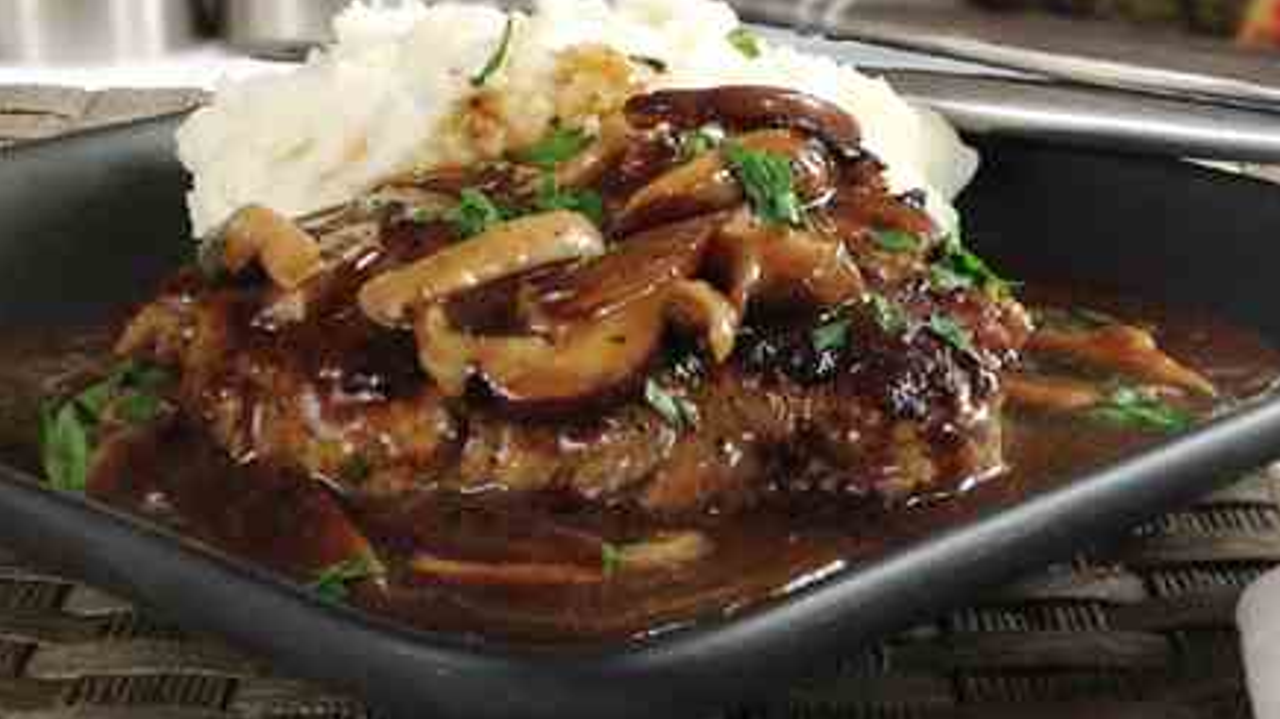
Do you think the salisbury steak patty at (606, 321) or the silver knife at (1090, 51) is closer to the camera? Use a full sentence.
Comparing how far the salisbury steak patty at (606, 321) and the silver knife at (1090, 51) are from the camera, the nearer is the salisbury steak patty.
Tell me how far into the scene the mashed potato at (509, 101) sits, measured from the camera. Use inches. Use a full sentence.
Measured from the camera, the mashed potato at (509, 101) is 22.7 inches away.
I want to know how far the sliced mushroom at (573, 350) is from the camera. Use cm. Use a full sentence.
The distance between the lens and the sliced mushroom at (573, 350) is 49.3 centimetres.
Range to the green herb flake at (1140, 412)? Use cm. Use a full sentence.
The green herb flake at (1140, 412) lies at roughly 52.7 centimetres from the camera.
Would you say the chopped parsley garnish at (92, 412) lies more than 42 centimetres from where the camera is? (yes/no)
Yes.
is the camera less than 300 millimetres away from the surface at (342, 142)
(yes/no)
No.
